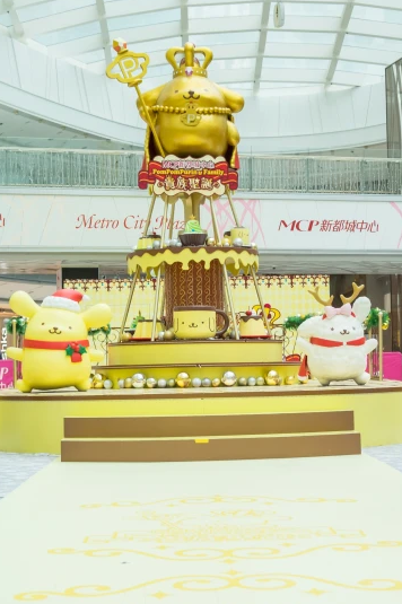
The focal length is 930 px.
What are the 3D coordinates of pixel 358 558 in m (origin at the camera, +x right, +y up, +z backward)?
(0.60, -0.97, -3.50)

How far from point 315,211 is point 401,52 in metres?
7.81

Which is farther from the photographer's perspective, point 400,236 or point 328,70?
point 328,70

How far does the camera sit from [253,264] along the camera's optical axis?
1002 centimetres

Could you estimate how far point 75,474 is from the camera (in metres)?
6.27

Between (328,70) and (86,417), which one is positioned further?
(328,70)

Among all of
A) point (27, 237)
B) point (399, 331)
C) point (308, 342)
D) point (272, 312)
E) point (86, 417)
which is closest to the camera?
point (86, 417)

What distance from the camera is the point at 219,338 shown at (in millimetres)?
9645

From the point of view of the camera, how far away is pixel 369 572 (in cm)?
325

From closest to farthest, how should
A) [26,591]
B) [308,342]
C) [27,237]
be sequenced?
[26,591] < [308,342] < [27,237]

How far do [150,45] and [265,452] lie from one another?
60.7ft

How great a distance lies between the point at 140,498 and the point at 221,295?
5.20 m

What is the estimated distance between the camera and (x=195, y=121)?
10.1 m

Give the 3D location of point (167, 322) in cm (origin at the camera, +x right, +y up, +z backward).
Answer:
(-36, -22, -1000)

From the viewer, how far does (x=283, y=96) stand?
87.8ft

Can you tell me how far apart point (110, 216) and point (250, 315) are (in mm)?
8523

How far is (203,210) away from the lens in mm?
19461

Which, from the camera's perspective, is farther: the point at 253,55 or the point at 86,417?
the point at 253,55

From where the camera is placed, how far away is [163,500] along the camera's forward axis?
500 centimetres

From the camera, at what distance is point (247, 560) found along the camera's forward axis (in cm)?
349

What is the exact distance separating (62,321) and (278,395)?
213 centimetres

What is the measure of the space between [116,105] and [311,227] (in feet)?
26.7

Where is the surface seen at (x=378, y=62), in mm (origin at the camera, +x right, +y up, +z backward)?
(4739, 6376, -24991)
